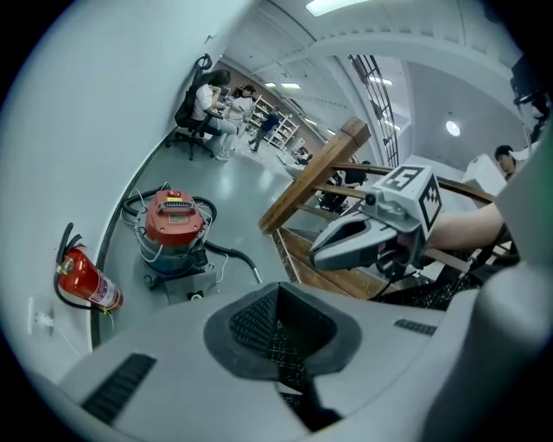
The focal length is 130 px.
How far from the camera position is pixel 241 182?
179.7 centimetres

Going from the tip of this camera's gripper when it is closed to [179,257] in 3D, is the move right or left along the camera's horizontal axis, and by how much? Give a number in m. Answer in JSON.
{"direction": "left", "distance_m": 0.381}

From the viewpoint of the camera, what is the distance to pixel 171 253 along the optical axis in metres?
0.41

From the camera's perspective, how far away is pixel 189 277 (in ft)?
1.95

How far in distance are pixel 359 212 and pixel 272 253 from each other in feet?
3.72

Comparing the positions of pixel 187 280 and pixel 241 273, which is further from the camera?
pixel 241 273

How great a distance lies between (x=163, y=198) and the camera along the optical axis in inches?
16.66

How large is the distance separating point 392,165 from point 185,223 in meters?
7.08

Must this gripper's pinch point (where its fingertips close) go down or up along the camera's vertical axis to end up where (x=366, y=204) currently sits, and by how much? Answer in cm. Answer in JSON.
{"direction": "up", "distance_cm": 7.8}

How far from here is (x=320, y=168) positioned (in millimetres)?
930

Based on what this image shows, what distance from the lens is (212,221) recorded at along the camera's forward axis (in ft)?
3.42

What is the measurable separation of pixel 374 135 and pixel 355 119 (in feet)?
11.96

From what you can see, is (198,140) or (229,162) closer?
(198,140)

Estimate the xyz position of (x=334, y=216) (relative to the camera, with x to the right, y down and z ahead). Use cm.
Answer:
(40.9, -2.9, 87.1)

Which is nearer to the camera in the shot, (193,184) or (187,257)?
(187,257)

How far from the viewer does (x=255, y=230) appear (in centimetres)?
132.0

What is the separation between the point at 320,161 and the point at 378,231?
0.95 meters

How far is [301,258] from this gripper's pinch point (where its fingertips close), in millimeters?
1072

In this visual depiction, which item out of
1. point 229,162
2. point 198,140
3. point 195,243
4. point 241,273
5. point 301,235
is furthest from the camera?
point 229,162

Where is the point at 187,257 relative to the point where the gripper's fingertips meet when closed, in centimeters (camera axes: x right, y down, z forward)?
(-37.5, 10.2, 36.1)

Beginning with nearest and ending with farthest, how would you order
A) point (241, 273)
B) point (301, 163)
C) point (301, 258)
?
point (241, 273) < point (301, 258) < point (301, 163)

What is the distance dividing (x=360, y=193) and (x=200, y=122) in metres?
1.76

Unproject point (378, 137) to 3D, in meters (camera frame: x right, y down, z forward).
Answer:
(3.075, -2.493, 2.934)

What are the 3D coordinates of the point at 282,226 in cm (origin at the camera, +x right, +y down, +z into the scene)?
(6.8, 6.6, 136.1)

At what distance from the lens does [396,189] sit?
0.13 metres

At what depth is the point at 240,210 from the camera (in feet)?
4.57

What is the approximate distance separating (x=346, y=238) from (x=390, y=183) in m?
0.11
